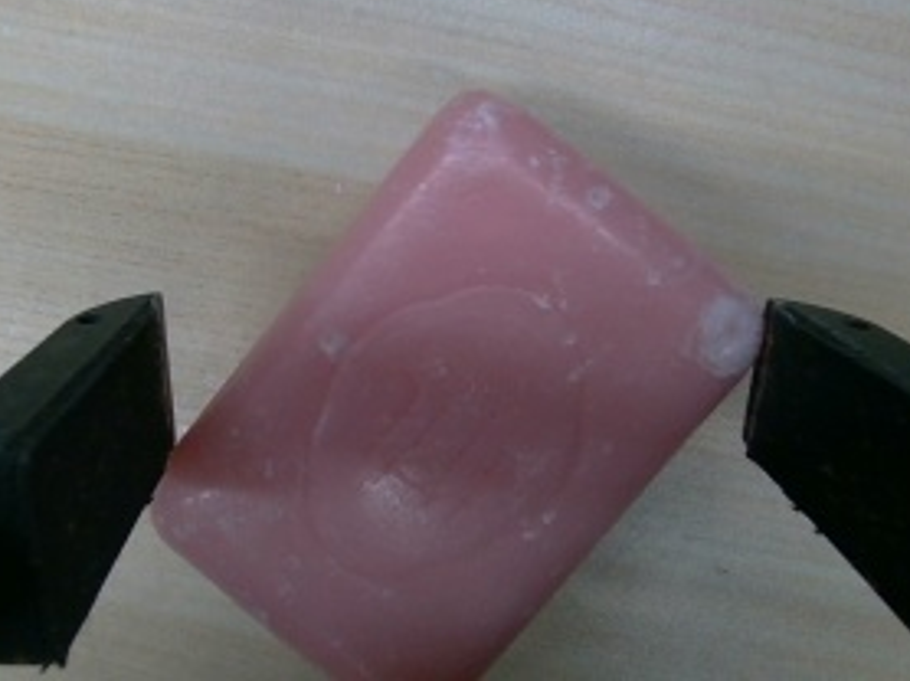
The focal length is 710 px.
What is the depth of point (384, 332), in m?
0.090
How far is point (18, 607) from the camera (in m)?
0.062
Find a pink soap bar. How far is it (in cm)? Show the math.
Pixel: (505, 351)
Edges: (277, 629), (630, 194)
Size in pixels = √((630 - 277)² + (629 - 194)²) = 560 px
Physical size ≈ 7.3 cm
Distance = focal length · physical size / size in pixels = 710 · 7.3 / 560 = 9.3 cm
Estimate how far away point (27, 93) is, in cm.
12.2
